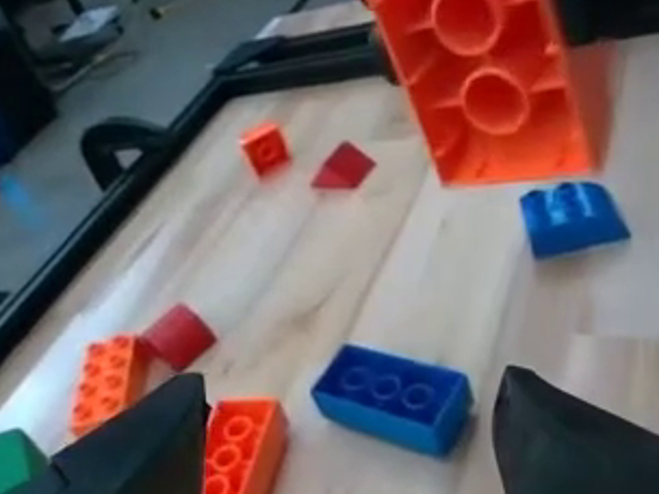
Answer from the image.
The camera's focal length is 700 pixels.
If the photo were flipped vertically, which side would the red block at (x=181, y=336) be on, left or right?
Left
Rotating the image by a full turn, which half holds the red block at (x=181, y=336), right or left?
Left
